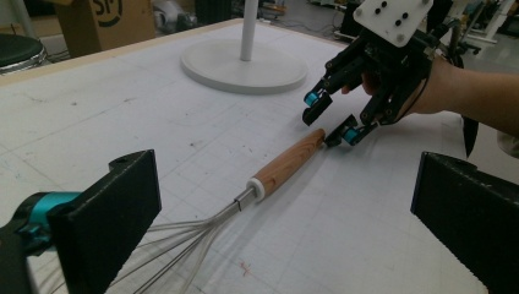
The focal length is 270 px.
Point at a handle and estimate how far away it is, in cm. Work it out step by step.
Pixel: (282, 168)
Opposite edges: (281, 154), (296, 170)
Apparent size = √((296 − 281)² + (170 − 154)²) = 22 px
True size ≈ 2.0 cm
Depth = focal length × true size ÷ apparent size = 270 × 2.0 ÷ 22 = 24.5 cm
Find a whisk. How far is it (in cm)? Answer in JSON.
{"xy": [190, 235], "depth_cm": 18.9}
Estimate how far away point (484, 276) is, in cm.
6.5
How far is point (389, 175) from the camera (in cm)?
27.6
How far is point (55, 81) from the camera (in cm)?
33.9
